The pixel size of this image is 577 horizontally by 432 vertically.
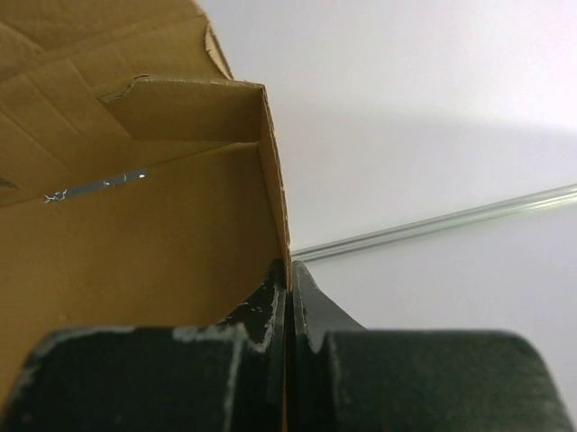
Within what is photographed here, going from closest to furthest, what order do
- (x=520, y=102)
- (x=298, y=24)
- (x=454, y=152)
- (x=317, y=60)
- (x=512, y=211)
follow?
(x=298, y=24) < (x=317, y=60) < (x=520, y=102) < (x=454, y=152) < (x=512, y=211)

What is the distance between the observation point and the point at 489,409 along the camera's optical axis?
0.097ft

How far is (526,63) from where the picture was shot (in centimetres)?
57.5

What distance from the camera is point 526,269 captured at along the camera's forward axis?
2.158ft

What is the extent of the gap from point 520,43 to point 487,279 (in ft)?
1.347

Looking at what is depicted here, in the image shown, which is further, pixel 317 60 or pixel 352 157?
pixel 352 157

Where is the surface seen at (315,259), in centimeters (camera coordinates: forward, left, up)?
(84.8, -5.5, -9.5)

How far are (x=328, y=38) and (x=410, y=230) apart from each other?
0.452 metres

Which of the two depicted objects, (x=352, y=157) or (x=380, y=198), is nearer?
(x=352, y=157)

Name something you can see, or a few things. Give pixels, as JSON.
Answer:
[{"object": "box", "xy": [135, 234]}]

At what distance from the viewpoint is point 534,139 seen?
2.193ft

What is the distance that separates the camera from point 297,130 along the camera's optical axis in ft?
2.167

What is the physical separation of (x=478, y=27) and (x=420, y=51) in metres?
0.089

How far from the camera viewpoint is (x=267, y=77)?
1.953ft

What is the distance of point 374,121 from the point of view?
649 millimetres

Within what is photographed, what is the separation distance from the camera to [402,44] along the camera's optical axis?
0.560m

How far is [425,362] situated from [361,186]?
0.734m

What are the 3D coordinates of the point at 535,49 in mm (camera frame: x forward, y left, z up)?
(560, -390, 274)
